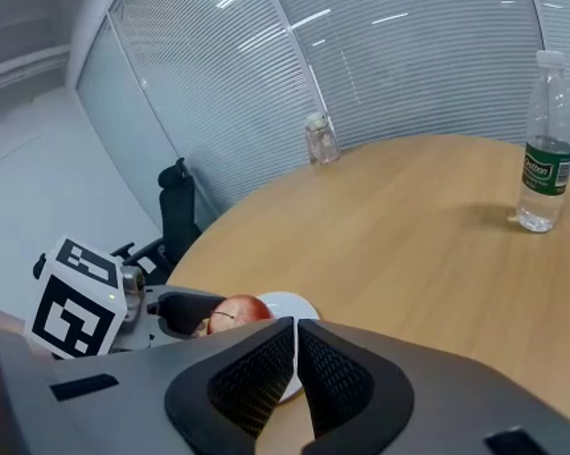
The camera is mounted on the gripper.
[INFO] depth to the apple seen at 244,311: 0.194 m.
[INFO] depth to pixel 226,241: 0.523 m.
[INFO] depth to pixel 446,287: 0.186 m.
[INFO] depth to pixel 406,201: 0.339 m.
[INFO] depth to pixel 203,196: 1.468 m.
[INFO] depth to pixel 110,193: 1.712 m.
